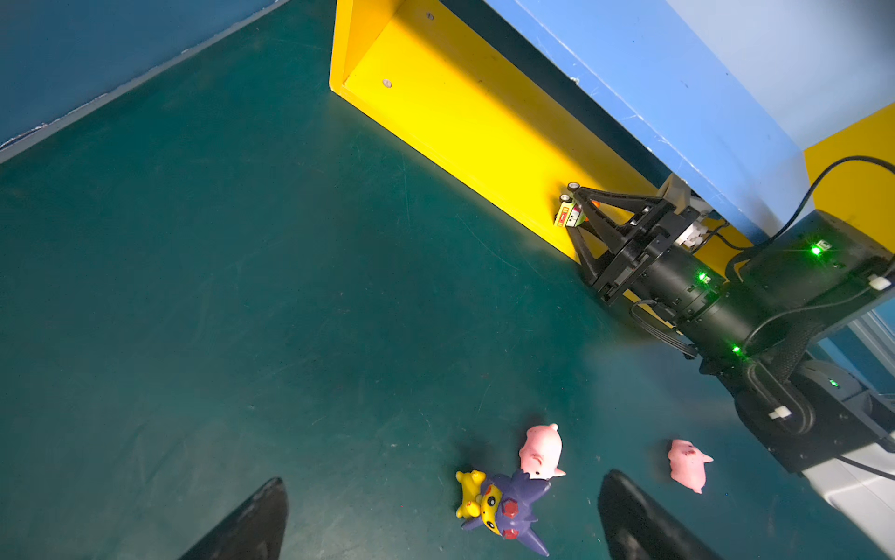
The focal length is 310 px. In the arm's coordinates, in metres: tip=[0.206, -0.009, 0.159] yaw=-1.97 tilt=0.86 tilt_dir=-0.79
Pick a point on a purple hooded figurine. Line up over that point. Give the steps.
Purple hooded figurine: pixel (511, 494)
Going straight down, the gripper lands at: (351, 450)
Offset right in the picture ≈ 0.097 m
Offset up in the picture ≈ -0.025 m
Picture right, in the arm's axes = (cos(yaw), sin(yaw)) = (cos(-1.97), sin(-1.97)) = (-0.389, -0.921)
Picture up, in the arm's axes = (-sin(yaw), cos(yaw)) = (0.921, -0.389)
Move = offset right * picture right + offset up * picture up = 0.097 * (-0.389, -0.921) + (-0.025) * (0.921, -0.389) = (-0.061, -0.080) m
Goal = tip + move = (0.206, -0.009) + (-0.061, -0.080) = (0.145, -0.089) m
Length of the move = sqrt((-0.061)^2 + (-0.080)^2) = 0.101 m
Lined up to begin with (within 0.02 m)? 0.101 >= 0.02, so no
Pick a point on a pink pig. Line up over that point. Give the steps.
Pink pig: pixel (539, 453)
Going straight down, the gripper lands at: (351, 450)
Offset right in the picture ≈ 0.149 m
Offset up in the picture ≈ -0.006 m
Picture right, in the arm's axes = (cos(yaw), sin(yaw)) = (cos(-1.97), sin(-1.97)) = (-0.389, -0.921)
Picture up, in the arm's axes = (-sin(yaw), cos(yaw)) = (0.921, -0.389)
Move = offset right * picture right + offset up * picture up = 0.149 * (-0.389, -0.921) + (-0.006) * (0.921, -0.389) = (-0.063, -0.135) m
Goal = tip + move = (0.206, -0.009) + (-0.063, -0.135) = (0.143, -0.144) m
Length of the move = sqrt((-0.063)^2 + (-0.135)^2) = 0.149 m
Lined up to begin with (within 0.02 m)? 0.149 >= 0.02, so no
